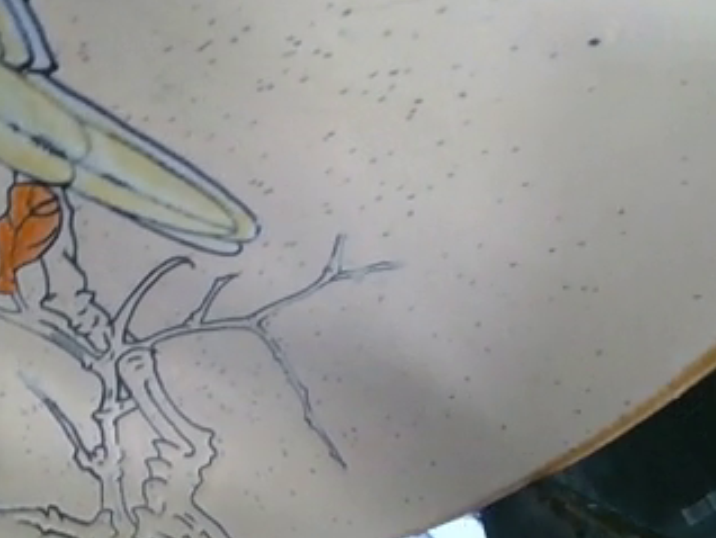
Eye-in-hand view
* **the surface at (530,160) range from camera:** 10.4 cm
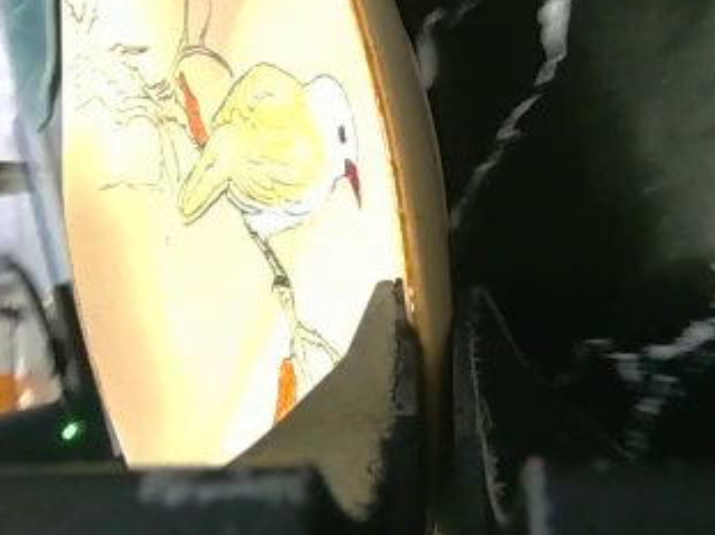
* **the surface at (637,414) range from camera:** 12.3 cm
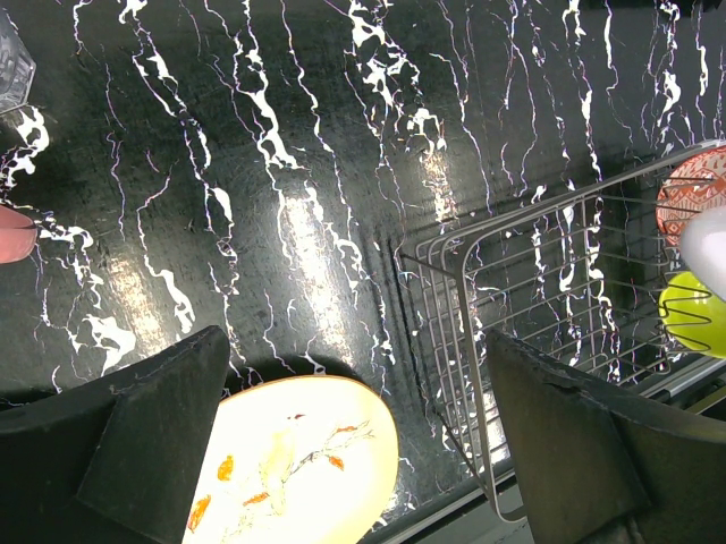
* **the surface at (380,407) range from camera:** 39.8 cm
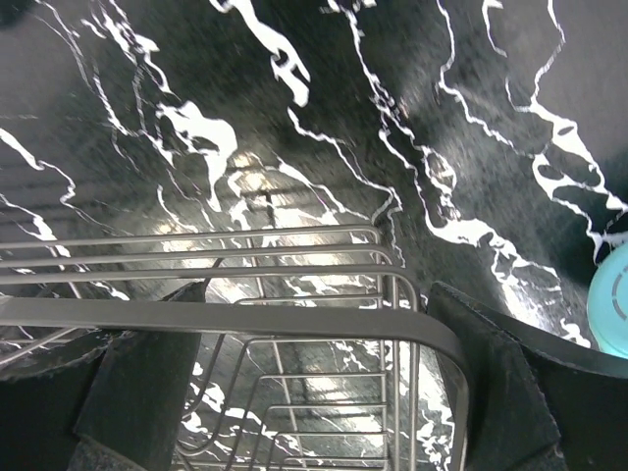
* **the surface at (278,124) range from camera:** 18.2 cm
